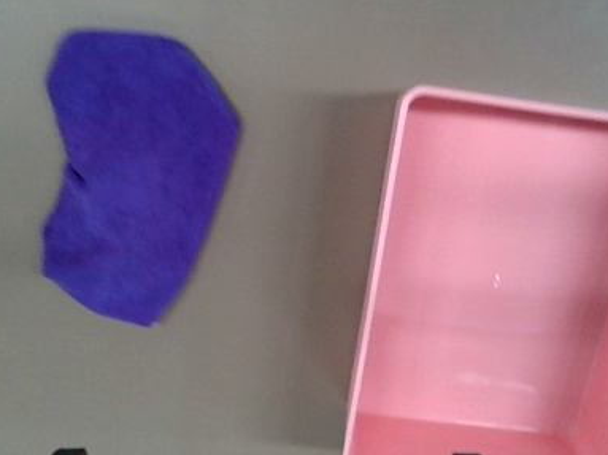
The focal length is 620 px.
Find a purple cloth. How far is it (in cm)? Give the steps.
Position in the image: (148, 127)
Opposite edges: (138, 322), (144, 35)
Size in pixels = √((144 − 138)² + (322 − 35)²) = 287 px
True size ≈ 24.8 cm
Depth = focal length × true size ÷ size in pixels = 620 × 24.8 ÷ 287 = 53.6 cm
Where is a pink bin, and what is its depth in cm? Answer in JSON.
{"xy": [551, 238], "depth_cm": 52.8}
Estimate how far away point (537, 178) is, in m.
0.512
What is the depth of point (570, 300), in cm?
54.6
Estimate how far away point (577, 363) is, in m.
0.566
